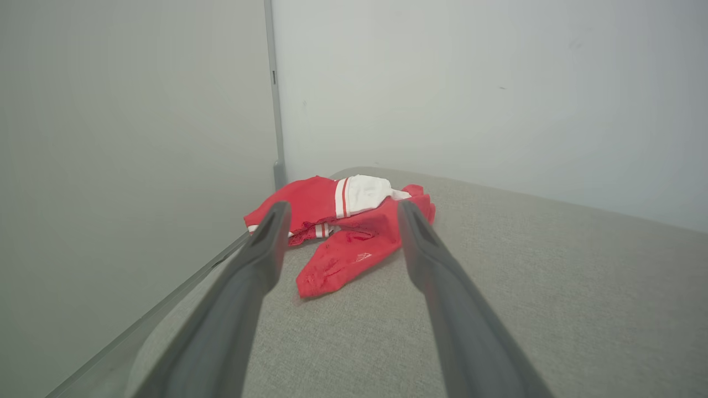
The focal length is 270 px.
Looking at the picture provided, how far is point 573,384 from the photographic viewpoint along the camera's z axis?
0.195m

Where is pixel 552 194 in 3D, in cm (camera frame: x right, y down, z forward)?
(46.6, 1.0, 61.0)

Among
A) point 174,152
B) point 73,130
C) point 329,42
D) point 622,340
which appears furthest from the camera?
point 329,42

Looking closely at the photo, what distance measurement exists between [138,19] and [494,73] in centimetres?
70.7

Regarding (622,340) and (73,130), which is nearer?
(622,340)

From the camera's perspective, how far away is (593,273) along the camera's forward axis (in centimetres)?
28.6

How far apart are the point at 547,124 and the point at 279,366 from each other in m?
0.657

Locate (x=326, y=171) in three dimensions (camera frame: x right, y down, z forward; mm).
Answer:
(-82, -60, 878)

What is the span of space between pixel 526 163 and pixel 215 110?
0.751m

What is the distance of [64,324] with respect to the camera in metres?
0.464

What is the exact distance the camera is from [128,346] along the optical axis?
58.2cm

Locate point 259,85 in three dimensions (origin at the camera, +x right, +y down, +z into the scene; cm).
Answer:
(-26.0, -29.8, 76.3)

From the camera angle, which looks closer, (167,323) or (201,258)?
(167,323)

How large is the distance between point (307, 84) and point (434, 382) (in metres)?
0.763

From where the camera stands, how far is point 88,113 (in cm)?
43.9

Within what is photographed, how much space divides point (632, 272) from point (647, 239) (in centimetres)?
10.3

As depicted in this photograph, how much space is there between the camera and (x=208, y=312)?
0.061 metres

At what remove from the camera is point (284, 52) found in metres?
0.777

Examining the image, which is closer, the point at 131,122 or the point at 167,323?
the point at 167,323

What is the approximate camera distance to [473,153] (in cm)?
65.6

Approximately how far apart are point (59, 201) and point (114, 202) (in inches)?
3.36

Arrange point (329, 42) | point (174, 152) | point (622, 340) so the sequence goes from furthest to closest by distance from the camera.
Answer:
1. point (329, 42)
2. point (174, 152)
3. point (622, 340)

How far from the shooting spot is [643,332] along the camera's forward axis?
0.733 ft
